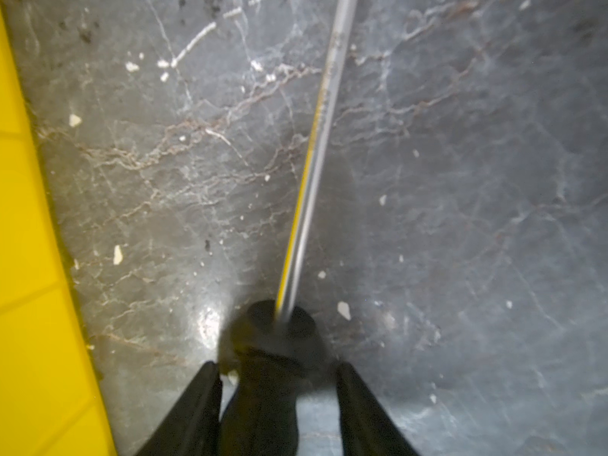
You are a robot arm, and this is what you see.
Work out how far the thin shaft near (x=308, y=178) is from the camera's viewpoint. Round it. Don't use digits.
Eight centimetres.
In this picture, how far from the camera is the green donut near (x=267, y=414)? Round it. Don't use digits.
No green donut in this image.
